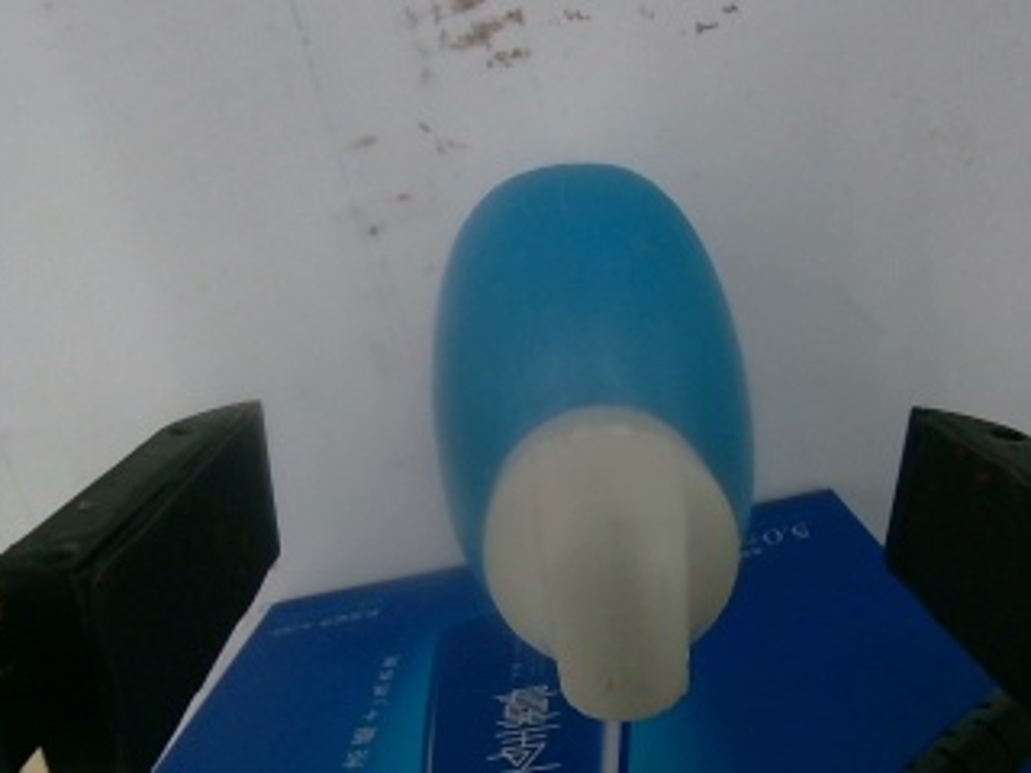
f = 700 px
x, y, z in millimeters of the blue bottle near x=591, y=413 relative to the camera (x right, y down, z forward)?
[11, 3, 90]
